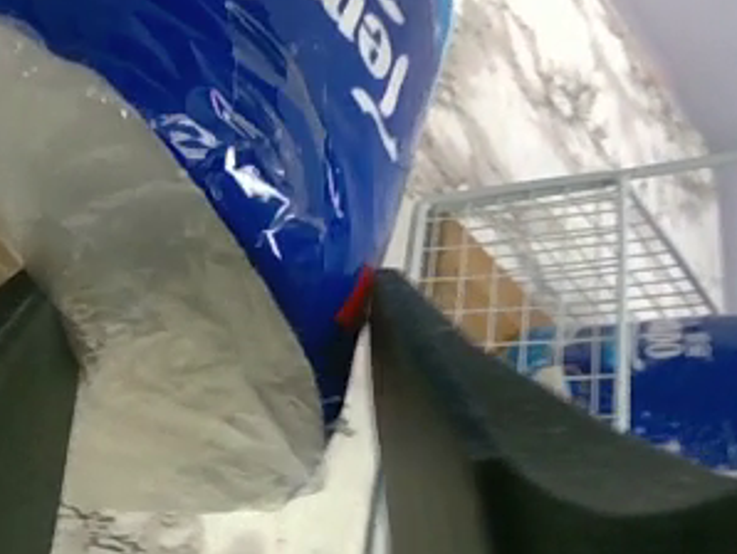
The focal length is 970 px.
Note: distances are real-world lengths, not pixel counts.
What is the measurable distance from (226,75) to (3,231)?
0.036m

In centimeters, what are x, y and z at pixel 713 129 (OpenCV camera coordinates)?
(29.4, -12.8, 85.1)

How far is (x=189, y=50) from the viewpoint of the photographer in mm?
106

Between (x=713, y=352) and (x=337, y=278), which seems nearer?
(x=337, y=278)

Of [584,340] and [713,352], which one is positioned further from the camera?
[584,340]

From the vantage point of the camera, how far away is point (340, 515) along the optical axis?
0.323m

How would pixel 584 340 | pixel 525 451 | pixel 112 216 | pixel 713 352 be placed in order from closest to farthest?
pixel 525 451 < pixel 112 216 < pixel 713 352 < pixel 584 340

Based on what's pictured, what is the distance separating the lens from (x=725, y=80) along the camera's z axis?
30.58 inches

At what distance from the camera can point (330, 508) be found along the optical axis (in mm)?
319

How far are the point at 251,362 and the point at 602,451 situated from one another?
0.174 ft

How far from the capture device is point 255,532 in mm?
286

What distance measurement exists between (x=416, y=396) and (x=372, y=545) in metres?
0.246

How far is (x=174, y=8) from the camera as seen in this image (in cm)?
10.6

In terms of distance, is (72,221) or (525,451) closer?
(525,451)

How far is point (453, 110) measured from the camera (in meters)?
0.427

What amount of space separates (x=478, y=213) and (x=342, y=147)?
31.3cm

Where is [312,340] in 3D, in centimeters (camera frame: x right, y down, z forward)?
(-0.7, 0.8, 12.0)

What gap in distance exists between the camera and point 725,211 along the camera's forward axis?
0.882 m

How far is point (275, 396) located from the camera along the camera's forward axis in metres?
0.127

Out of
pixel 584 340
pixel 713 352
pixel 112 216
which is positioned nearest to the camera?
pixel 112 216

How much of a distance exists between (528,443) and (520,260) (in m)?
0.391

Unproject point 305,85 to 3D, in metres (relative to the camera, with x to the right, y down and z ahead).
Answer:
(-0.008, -0.024, 0.118)

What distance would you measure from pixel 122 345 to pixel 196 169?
0.033 m
